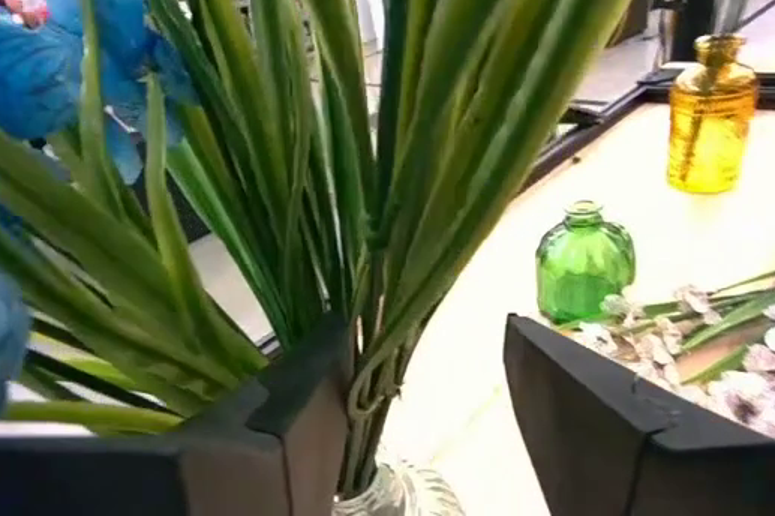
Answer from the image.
How far from the tips of my gripper is the blue flower stem at x=137, y=419?
1. 63 millimeters
2. 33 millimeters
3. 120 millimeters
4. 228 millimeters
1.
The green vase at x=586, y=251 within 110 millimeters of the fingers' ends?
1. Yes
2. No
2.
Describe the move, relative to the hand, that would put the fingertips at the yellow vase at x=714, y=95.
1. left 265 millimeters, up 40 millimeters and forward 330 millimeters
2. right 265 millimeters, down 40 millimeters and forward 330 millimeters
3. right 265 millimeters, up 40 millimeters and forward 330 millimeters
4. left 265 millimeters, down 40 millimeters and forward 330 millimeters
3.
